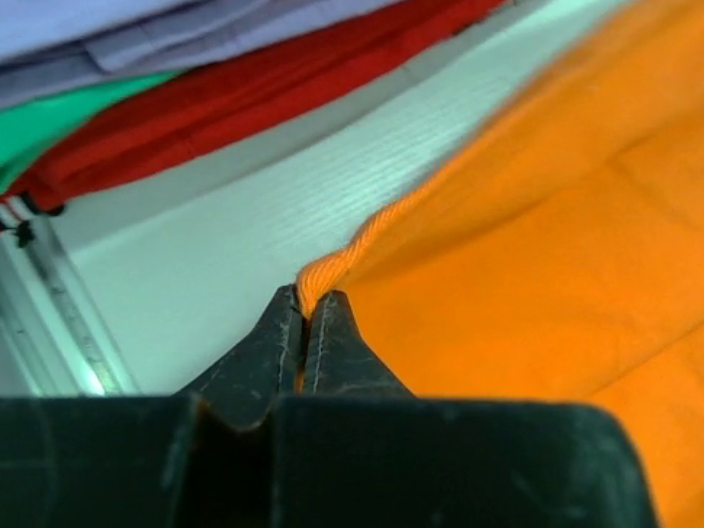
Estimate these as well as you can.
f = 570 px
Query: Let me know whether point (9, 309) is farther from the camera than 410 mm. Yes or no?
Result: No
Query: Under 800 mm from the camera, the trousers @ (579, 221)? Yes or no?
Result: Yes
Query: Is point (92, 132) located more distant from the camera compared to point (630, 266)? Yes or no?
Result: No
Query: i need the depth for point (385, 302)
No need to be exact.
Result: 300 mm
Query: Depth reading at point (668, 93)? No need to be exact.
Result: 323 mm
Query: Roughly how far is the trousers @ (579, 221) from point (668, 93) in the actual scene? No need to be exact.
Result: 88 mm
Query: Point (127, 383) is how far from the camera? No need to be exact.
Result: 299 mm
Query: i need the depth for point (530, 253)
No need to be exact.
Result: 320 mm
